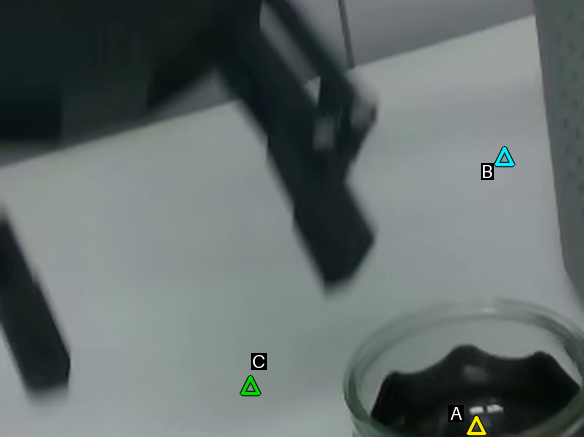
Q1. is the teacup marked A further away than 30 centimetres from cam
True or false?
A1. True.

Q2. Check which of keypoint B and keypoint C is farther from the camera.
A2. keypoint B

